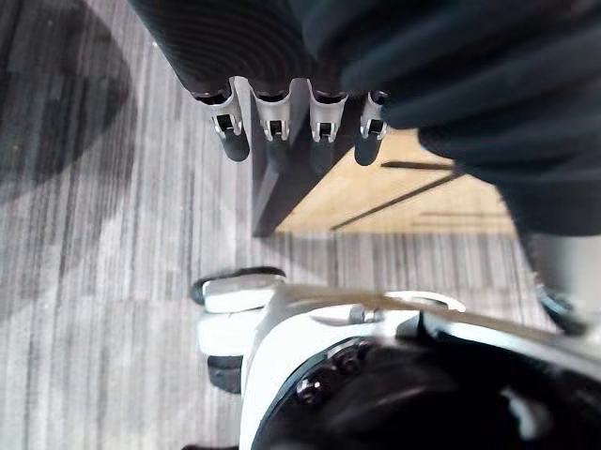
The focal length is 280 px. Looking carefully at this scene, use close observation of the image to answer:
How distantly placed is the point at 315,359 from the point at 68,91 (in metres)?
0.778

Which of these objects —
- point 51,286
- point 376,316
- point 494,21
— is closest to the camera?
point 494,21

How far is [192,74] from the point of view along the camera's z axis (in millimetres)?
68

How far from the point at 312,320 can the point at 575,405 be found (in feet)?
0.274

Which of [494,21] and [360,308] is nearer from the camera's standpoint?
[494,21]

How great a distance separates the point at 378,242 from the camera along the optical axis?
0.708 metres

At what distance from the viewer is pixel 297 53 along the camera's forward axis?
0.057m

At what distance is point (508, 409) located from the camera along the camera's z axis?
68mm

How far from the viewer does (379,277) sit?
68.8 centimetres

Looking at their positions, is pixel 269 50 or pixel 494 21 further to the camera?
pixel 269 50

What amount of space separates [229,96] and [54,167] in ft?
2.167

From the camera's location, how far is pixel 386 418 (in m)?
0.070

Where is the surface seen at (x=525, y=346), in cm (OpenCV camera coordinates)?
(4.9, 2.6, 6.5)

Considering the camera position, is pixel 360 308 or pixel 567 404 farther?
pixel 360 308

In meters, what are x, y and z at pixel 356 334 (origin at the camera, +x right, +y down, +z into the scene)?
(0.015, 0.031, 0.087)

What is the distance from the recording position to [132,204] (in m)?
0.577

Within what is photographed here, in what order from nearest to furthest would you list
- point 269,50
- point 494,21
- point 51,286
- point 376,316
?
point 494,21 < point 269,50 < point 376,316 < point 51,286

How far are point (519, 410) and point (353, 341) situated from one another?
42mm

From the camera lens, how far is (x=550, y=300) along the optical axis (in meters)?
0.076

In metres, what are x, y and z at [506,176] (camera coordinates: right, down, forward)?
(0.040, -0.011, 0.057)

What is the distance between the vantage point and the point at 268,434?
11.0 cm

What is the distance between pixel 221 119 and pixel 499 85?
0.104 m
